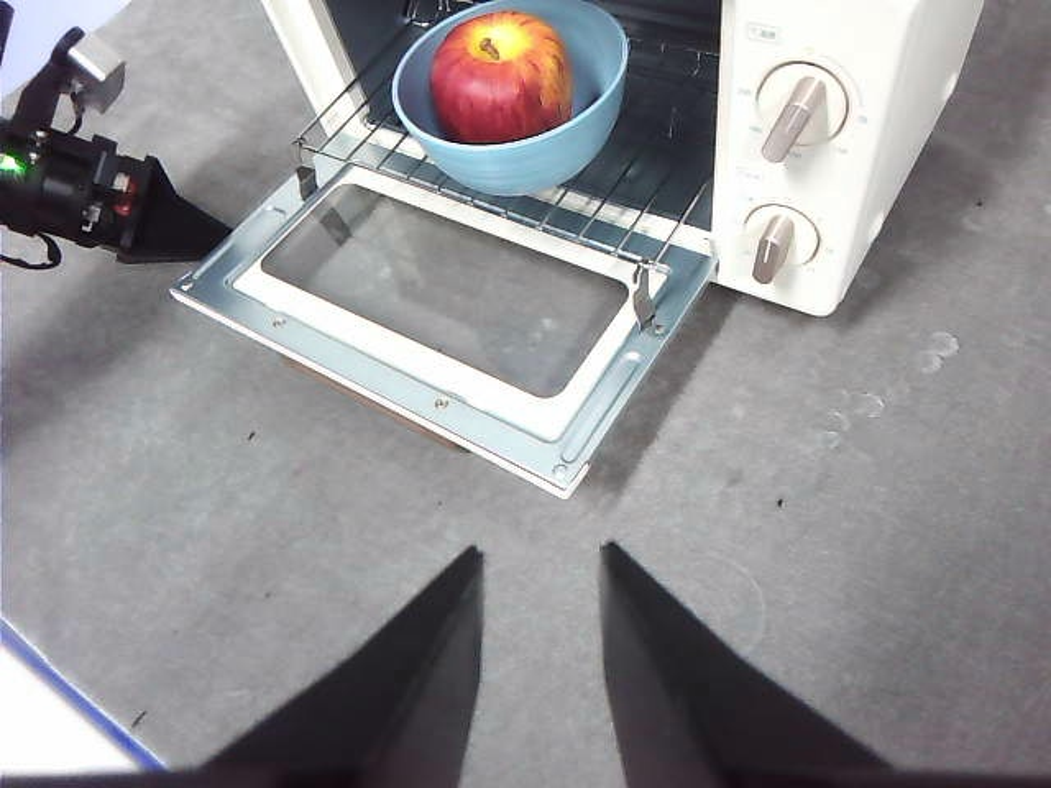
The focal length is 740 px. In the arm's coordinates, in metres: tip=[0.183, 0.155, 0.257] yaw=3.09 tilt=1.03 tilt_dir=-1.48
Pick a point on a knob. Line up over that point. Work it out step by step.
Knob: at (800, 102)
Spot straight below the gripper: below the image
Offset right in the image ≈ 0.085 m
Offset up in the image ≈ 0.208 m
Image right, in the arm's axes = (cos(yaw), sin(yaw)) = (cos(3.09), sin(3.09)) = (-0.999, 0.052)
Image up, in the arm's axes = (-sin(yaw), cos(yaw)) = (-0.052, -0.999)
Move = offset right · image right + offset up · image up = 0.085 · (-0.999, 0.052) + 0.208 · (-0.052, -0.999) = (-0.096, -0.203) m
New position = tip + move = (0.183, 0.155) + (-0.096, -0.203) = (0.087, -0.048) m
Distance to move = √((-0.096)² + (-0.203)²) = 0.225 m
Lined up before the move (within 0.02 m)? 0.225 ≥ 0.02, so no
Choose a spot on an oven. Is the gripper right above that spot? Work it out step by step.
Oven: at (501, 320)
Spot straight below the gripper: below the image
Offset right in the image ≈ -0.073 m
Offset up in the image ≈ 0.262 m
Image right, in the arm's axes = (cos(yaw), sin(yaw)) = (cos(3.09), sin(3.09)) = (-0.999, 0.052)
Image up, in the arm's axes = (-sin(yaw), cos(yaw)) = (-0.052, -0.999)
Move = offset right · image right + offset up · image up = -0.073 · (-0.999, 0.052) + 0.262 · (-0.052, -0.999) = (0.059, -0.266) m
New position = tip + move = (0.183, 0.155) + (0.059, -0.266) = (0.242, -0.111) m
Distance to move = √(0.059² + (-0.266)²) = 0.272 m
Lined up (within 0.02 m)? 0.272 ≥ 0.02, so no
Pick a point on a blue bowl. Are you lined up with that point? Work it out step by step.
Blue bowl: at (537, 163)
Spot straight below the gripper: below the image
Offset right in the image ≈ -0.025 m
Offset up in the image ≈ 0.254 m
Image right, in the arm's axes = (cos(yaw), sin(yaw)) = (cos(3.09), sin(3.09)) = (-0.999, 0.052)
Image up, in the arm's axes = (-sin(yaw), cos(yaw)) = (-0.052, -0.999)
Move = offset right · image right + offset up · image up = -0.025 · (-0.999, 0.052) + 0.254 · (-0.052, -0.999) = (0.012, -0.255) m
New position = tip + move = (0.183, 0.155) + (0.012, -0.255) = (0.195, -0.100) m
Distance to move = √(0.012² + (-0.255)²) = 0.255 m
Lined up (within 0.02 m)? 0.255 ≥ 0.02, so no
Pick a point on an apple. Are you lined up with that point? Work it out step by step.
Apple: at (501, 74)
Spot straight below the gripper: below the image
Offset right in the image ≈ -0.037 m
Offset up in the image ≈ 0.282 m
Image right, in the arm's axes = (cos(yaw), sin(yaw)) = (cos(3.09), sin(3.09)) = (-0.999, 0.052)
Image up, in the arm's axes = (-sin(yaw), cos(yaw)) = (-0.052, -0.999)
Move = offset right · image right + offset up · image up = -0.037 · (-0.999, 0.052) + 0.282 · (-0.052, -0.999) = (0.022, -0.284) m
New position = tip + move = (0.183, 0.155) + (0.022, -0.284) = (0.205, -0.129) m
Distance to move = √(0.022² + (-0.284)²) = 0.285 m
Lined up (within 0.02 m)? 0.285 ≥ 0.02, so no
